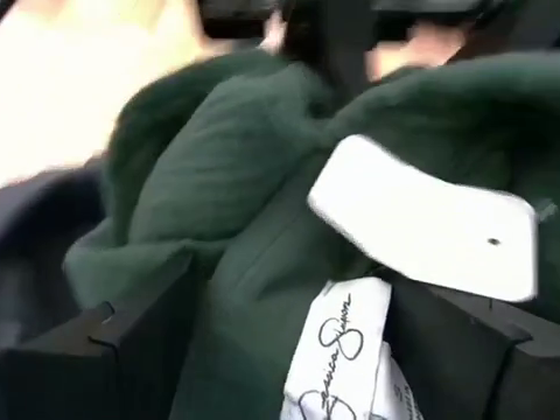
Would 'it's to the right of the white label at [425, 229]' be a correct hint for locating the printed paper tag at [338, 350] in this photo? No.
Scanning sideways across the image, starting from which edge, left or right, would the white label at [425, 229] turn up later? Left.
